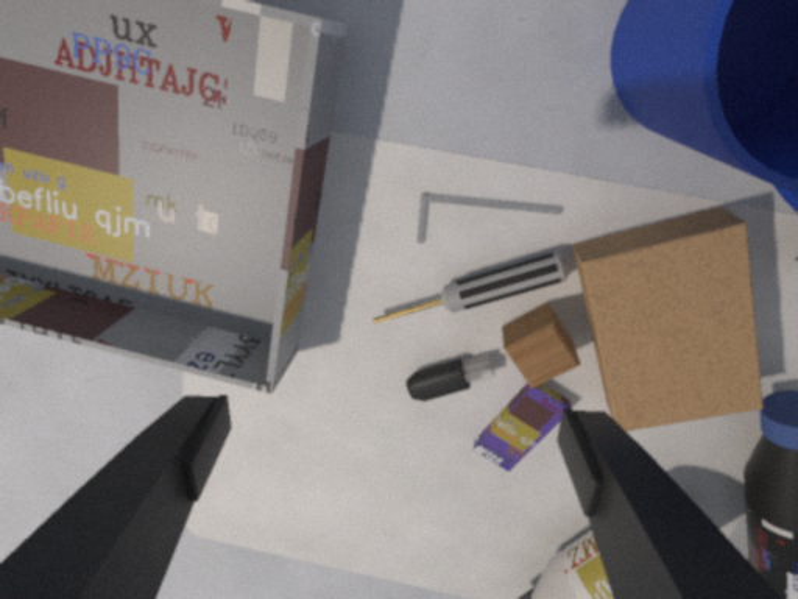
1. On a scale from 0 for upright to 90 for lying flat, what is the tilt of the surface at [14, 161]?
90 degrees
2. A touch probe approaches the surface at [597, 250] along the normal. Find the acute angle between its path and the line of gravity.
89 degrees
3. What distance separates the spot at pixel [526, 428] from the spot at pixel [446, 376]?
55 mm
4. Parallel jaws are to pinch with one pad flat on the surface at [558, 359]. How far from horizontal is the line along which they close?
90 degrees
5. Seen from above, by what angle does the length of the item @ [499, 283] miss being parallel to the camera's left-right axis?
21 degrees
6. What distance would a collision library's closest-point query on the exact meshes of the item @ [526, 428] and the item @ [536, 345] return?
9 mm
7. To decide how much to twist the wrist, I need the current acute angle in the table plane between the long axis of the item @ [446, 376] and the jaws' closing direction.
25 degrees
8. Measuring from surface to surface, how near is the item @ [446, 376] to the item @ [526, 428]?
20 mm
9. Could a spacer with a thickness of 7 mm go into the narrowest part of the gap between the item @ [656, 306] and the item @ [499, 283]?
no
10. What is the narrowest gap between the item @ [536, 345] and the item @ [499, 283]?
11 mm
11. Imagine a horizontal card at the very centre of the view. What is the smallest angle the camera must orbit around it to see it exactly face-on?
25 degrees
